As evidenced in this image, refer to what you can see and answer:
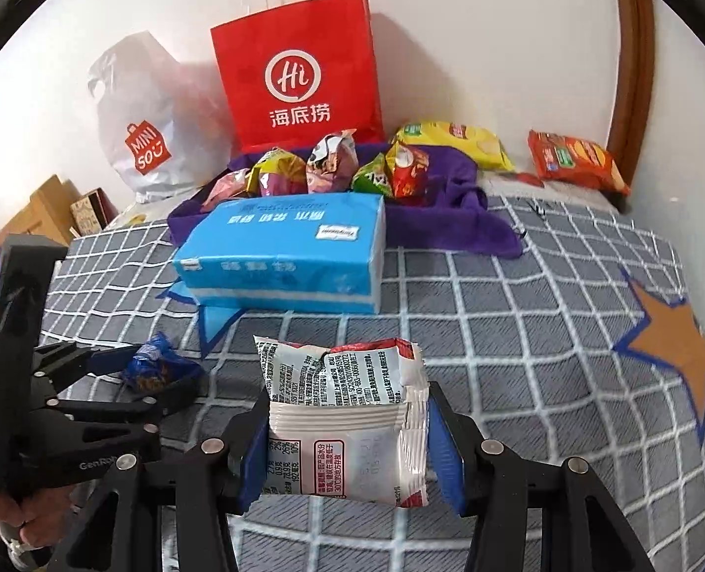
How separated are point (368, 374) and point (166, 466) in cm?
6.9

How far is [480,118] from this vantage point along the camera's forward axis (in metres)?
0.446

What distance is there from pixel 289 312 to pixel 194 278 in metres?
0.082

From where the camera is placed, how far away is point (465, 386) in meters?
0.169

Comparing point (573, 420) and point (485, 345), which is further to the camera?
point (485, 345)

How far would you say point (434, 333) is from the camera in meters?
0.200

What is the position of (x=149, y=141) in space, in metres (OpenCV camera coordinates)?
(-0.344, -0.255, 0.392)

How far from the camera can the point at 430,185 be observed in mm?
345

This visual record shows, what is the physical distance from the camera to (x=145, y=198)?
0.471 metres

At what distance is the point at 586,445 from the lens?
0.384ft

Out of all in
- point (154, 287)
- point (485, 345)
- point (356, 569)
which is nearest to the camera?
point (356, 569)

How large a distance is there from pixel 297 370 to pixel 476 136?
466mm

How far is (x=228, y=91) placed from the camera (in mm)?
374

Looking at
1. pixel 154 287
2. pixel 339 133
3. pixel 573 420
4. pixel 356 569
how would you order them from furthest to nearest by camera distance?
pixel 339 133 → pixel 154 287 → pixel 573 420 → pixel 356 569

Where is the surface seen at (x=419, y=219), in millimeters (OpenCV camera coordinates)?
(57, -57, 253)

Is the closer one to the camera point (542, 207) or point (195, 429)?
point (195, 429)

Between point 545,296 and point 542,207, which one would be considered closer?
point 545,296

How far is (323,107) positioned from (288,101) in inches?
2.11

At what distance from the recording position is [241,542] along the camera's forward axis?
0.355 feet

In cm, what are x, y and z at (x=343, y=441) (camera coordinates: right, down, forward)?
(-0.3, 4.8, 8.6)

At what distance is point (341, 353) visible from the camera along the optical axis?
0.098 meters

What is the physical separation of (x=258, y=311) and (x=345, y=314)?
0.229 ft

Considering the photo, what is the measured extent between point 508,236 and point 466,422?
22.0 centimetres
